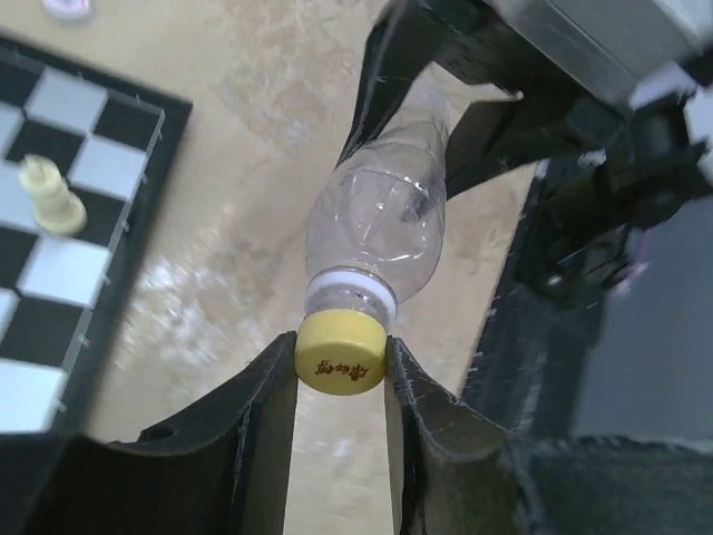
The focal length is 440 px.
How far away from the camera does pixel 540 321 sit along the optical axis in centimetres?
40.4

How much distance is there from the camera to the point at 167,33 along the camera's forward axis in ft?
1.117

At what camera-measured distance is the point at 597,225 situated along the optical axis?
1.336 ft

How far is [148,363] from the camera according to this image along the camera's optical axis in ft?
0.884

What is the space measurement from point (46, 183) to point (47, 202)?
0.016 meters

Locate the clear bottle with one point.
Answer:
(372,224)

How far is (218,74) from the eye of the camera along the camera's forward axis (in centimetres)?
34.8

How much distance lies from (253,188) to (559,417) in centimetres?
32.4

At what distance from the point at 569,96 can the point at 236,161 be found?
24.7 cm

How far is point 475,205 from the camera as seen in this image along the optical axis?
42.1 centimetres

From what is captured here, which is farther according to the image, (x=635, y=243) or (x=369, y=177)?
(x=635, y=243)

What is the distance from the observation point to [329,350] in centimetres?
12.4

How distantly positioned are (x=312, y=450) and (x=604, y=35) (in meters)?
0.280

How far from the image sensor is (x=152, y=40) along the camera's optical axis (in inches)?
13.12

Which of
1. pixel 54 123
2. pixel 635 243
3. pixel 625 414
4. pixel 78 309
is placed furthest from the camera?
pixel 635 243

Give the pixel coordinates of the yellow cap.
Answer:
(340, 361)

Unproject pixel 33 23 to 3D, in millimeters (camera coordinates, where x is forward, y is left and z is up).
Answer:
(300, 229, 172)

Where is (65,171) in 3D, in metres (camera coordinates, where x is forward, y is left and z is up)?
(0.262, 0.182, 0.061)

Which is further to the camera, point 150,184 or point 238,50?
point 238,50
